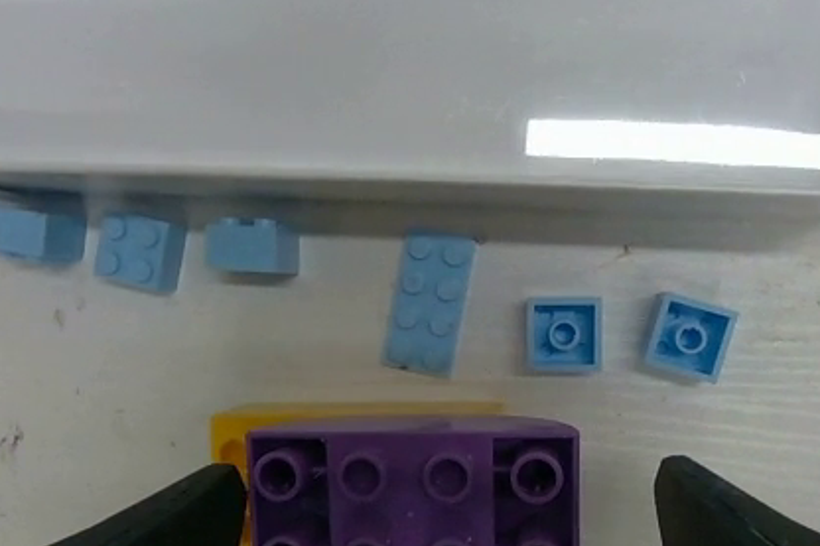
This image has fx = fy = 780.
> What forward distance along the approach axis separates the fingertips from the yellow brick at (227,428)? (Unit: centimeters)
1.9 cm
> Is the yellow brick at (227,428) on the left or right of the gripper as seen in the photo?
left
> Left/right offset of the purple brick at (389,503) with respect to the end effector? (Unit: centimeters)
1.1 cm left
